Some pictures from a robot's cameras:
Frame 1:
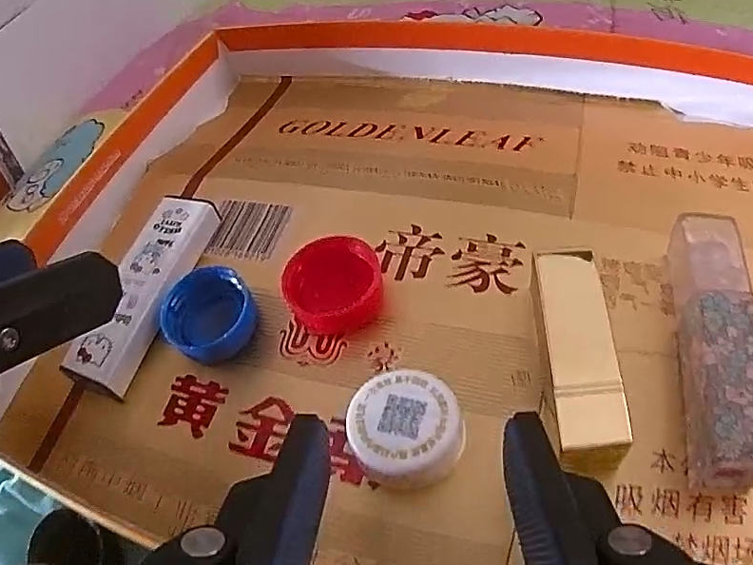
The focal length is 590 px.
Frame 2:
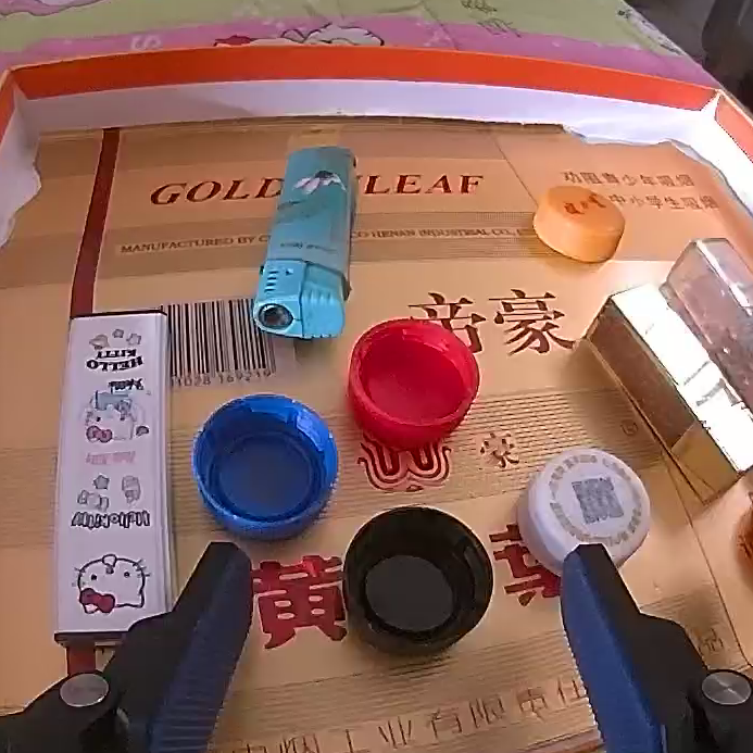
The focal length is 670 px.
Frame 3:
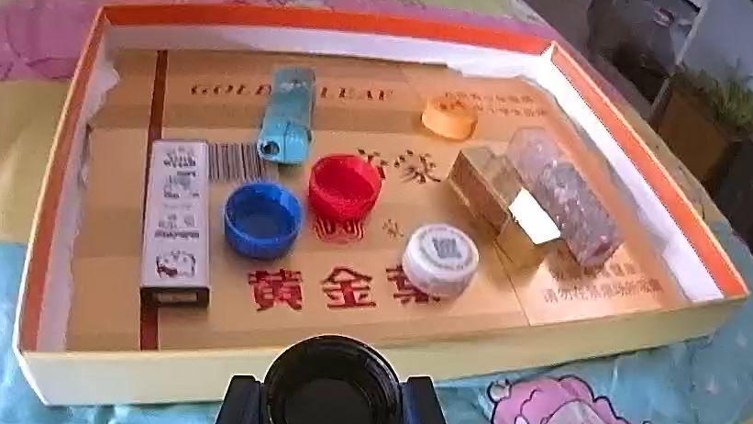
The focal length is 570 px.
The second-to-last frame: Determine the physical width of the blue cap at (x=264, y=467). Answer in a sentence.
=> The real width of the blue cap at (x=264, y=467) is roughly 3.1 cm.
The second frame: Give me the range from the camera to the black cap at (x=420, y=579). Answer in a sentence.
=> The black cap at (x=420, y=579) sits 13.5 cm from the camera.
